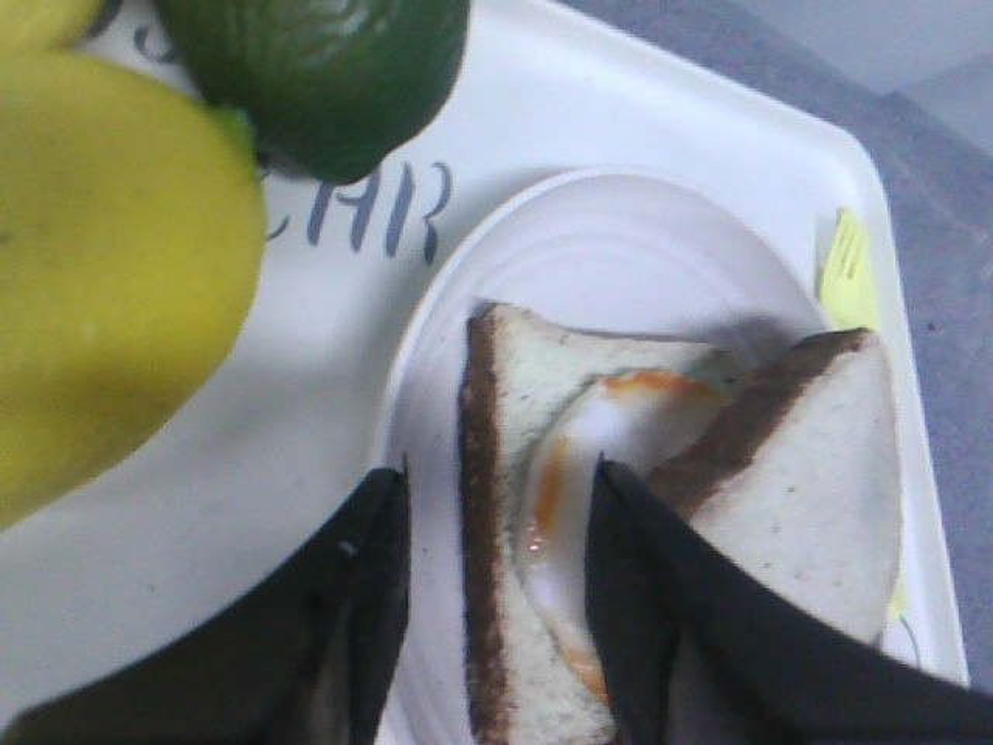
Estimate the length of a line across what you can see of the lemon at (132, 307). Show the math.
True span ~ 5.9 cm
Edges: (132, 72), (132, 450)
Span in the image = 450 - 72 = 378 px
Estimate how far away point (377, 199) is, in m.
0.20
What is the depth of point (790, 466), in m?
0.19
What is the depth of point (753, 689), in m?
0.06
